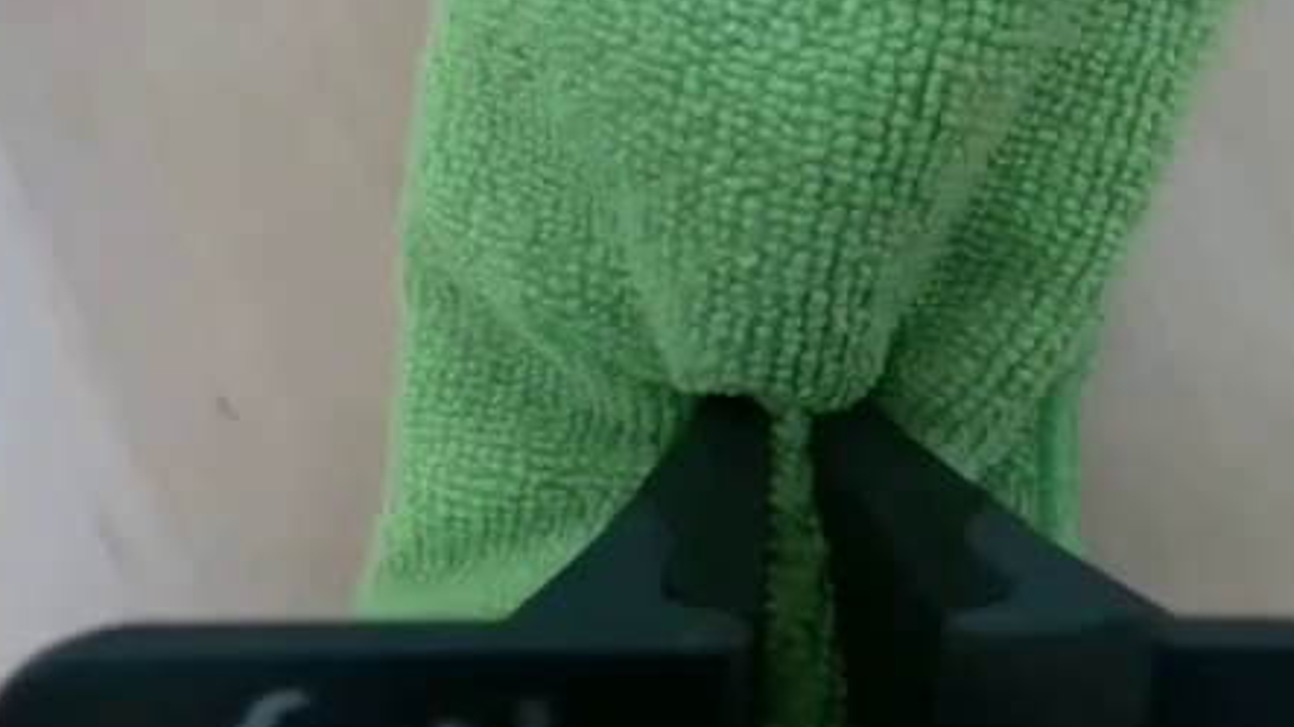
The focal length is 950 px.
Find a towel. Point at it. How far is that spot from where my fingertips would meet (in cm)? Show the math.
Where the fingertips would meet: at (796, 434), depth ≈ 10.9 cm
Towel: at (854, 36), depth ≈ 9.4 cm
Forward = object depth - fingertip depth = 9.4 - 10.9 = -1.5 cm
Right of the fingertips ≈ 0.4 cm
Down from the fingertips ≈ -4.2 cm
Distance = √(forward² + right² + down²) = √((-1.5)² + 0.4² + (-4.2)²) = 4.5 cm
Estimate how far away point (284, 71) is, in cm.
13.1
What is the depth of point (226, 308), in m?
0.13
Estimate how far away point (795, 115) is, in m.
0.10
